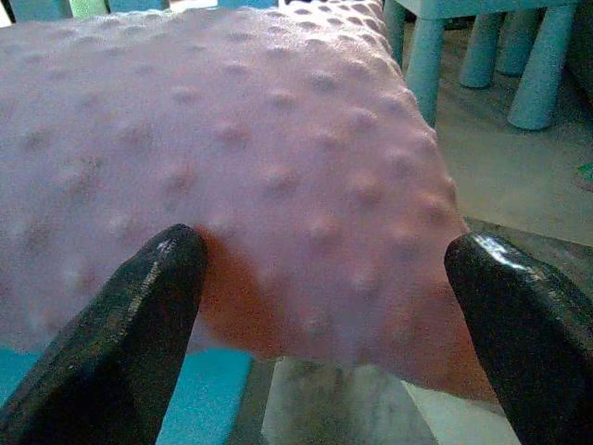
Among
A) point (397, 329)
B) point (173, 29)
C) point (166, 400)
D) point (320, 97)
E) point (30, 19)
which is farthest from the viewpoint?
point (30, 19)

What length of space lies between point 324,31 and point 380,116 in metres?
0.06

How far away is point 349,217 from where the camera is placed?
0.346 feet

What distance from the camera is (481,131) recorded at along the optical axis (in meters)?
0.86

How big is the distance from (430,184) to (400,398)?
0.40 metres

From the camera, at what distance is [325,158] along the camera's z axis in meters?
0.11

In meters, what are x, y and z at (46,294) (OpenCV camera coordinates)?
(-0.070, 0.019, 0.105)

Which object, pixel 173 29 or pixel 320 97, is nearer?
pixel 320 97

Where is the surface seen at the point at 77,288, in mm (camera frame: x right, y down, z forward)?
(-61, 17, 104)

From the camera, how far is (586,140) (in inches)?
32.37

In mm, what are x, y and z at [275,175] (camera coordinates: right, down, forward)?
(-6, -14, 105)

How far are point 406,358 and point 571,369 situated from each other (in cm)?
4.9

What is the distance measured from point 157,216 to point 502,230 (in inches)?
26.54

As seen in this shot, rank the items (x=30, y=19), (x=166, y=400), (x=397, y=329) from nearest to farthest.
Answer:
(x=166, y=400) < (x=397, y=329) < (x=30, y=19)

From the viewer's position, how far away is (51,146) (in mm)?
107

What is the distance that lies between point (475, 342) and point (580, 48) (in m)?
1.00

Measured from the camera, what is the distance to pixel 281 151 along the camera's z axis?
0.357 feet

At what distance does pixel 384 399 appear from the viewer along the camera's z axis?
441mm

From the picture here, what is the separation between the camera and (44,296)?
10.5 cm

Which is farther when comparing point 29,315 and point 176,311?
point 29,315

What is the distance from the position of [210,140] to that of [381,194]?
5.2cm

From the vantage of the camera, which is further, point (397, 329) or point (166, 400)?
point (397, 329)

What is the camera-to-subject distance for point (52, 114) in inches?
4.40
